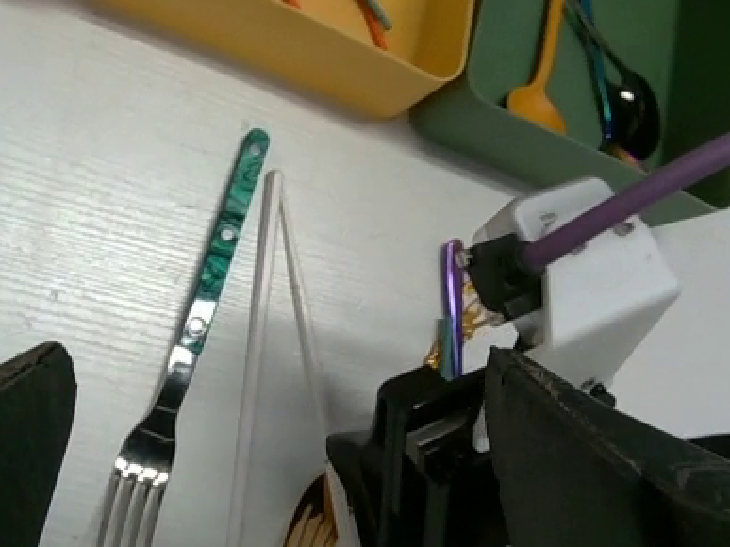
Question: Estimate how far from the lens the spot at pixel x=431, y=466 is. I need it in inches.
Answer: ~8.9 inches

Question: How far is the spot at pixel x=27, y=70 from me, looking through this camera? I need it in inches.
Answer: ~12.8 inches

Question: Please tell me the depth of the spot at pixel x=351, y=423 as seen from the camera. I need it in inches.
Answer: ~14.5 inches

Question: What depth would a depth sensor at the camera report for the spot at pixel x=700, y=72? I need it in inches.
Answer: ~19.0 inches

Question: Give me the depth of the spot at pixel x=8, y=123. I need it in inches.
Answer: ~12.5 inches

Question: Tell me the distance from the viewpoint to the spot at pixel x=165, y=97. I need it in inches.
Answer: ~13.8 inches

